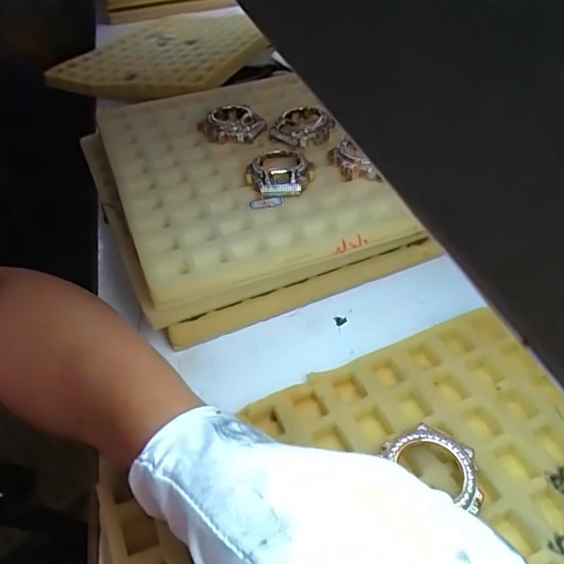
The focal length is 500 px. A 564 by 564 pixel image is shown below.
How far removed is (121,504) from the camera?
0.244 m

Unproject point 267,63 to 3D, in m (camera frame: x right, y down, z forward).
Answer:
(-0.018, -0.275, 0.622)

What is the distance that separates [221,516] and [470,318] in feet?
0.729

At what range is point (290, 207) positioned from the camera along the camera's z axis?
1.155ft

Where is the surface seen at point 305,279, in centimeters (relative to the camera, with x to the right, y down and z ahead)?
(1.6, -0.2, 34.5)

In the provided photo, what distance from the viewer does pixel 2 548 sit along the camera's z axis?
2.218ft

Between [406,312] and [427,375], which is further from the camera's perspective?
[406,312]

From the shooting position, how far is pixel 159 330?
12.59 inches

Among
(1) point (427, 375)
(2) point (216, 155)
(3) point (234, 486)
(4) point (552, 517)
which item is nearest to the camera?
(3) point (234, 486)

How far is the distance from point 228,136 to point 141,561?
1.040 feet

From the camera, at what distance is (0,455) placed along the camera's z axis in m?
0.474

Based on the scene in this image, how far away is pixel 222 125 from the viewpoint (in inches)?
16.59

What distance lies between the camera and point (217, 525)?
16.1cm

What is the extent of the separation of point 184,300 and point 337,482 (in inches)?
6.79

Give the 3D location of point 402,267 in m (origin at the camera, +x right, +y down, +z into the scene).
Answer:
(0.090, -0.011, 0.373)

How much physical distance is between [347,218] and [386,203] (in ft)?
0.118

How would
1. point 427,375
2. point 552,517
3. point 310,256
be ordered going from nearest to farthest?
point 552,517 < point 427,375 < point 310,256

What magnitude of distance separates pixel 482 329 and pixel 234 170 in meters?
0.216

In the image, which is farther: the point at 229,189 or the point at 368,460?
the point at 229,189

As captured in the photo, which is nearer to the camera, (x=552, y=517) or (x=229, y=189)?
(x=552, y=517)

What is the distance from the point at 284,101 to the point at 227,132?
7.8 cm

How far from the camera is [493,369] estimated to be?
0.993 feet

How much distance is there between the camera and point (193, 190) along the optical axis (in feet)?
1.227
